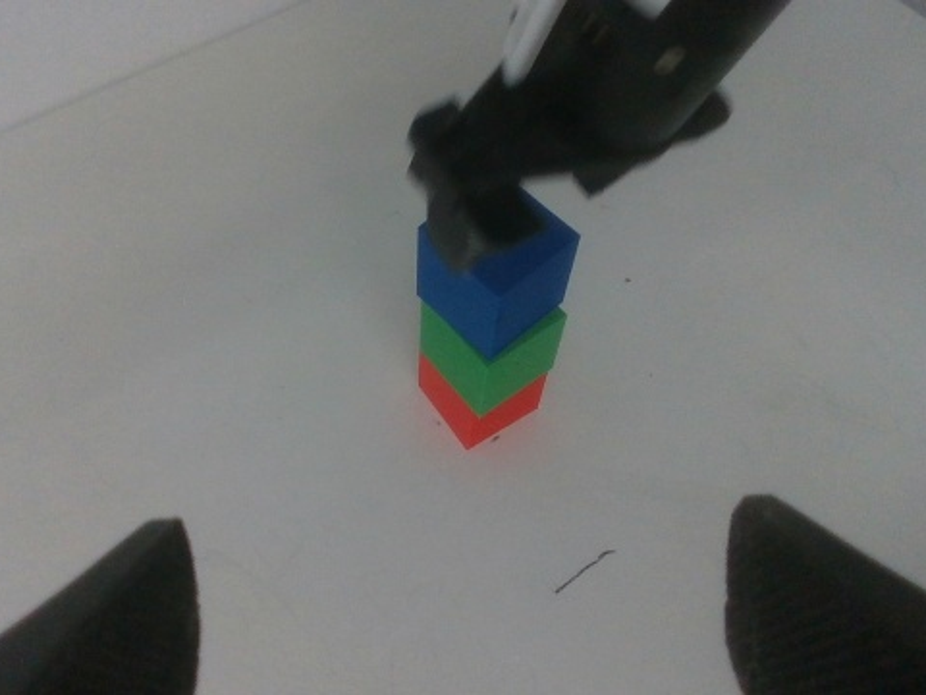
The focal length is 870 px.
distance gripper fingertips→the deep-blue cube? Answer in a sentence.
The separation between the fingertips and the deep-blue cube measures 24.5cm.

